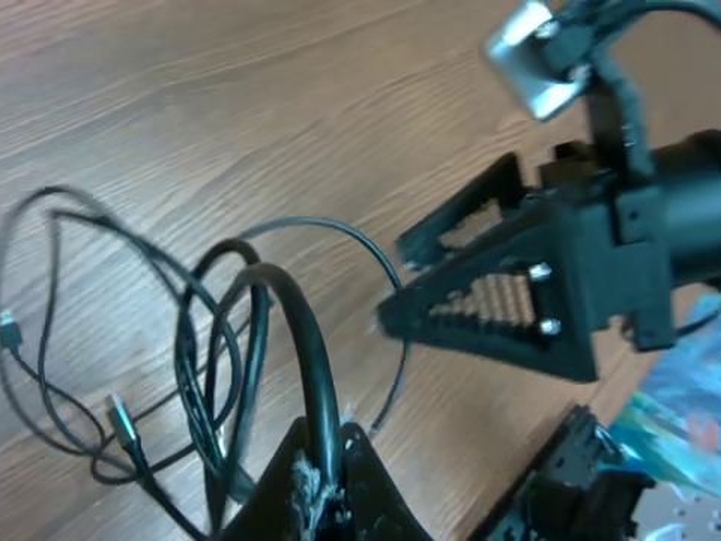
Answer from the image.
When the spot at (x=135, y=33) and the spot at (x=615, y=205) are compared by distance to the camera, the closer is the spot at (x=615, y=205).
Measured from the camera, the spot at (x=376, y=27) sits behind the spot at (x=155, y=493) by 23.2 cm.
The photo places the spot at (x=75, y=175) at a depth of 44.0 cm.
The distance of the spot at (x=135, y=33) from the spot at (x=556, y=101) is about 47.6 cm.
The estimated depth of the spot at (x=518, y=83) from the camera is 18.3 cm.
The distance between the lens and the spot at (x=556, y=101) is 18.3 cm.
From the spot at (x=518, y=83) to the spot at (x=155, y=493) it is 42.4 cm.
